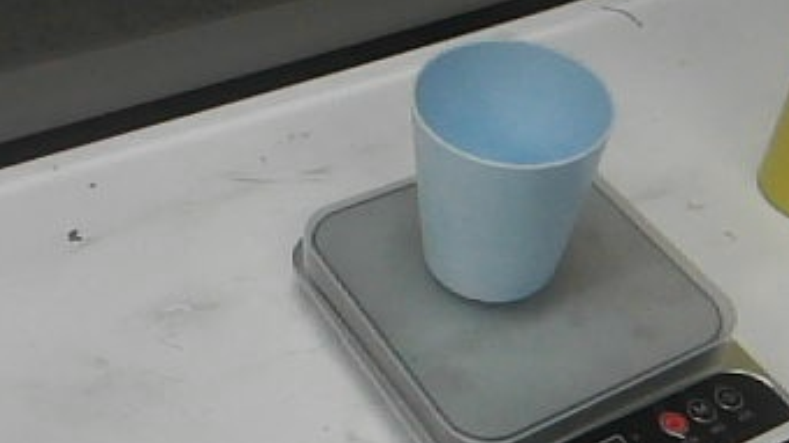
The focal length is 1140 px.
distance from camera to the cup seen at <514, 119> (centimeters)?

The depth is 45.2 centimeters.

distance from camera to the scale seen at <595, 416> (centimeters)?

The depth is 44.3 centimeters.

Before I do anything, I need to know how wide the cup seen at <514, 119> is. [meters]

0.064 meters

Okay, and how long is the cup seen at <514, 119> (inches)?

3.9 inches end to end.

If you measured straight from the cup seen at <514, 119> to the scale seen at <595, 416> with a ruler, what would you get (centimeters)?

Somewhere around 12.2 centimeters.

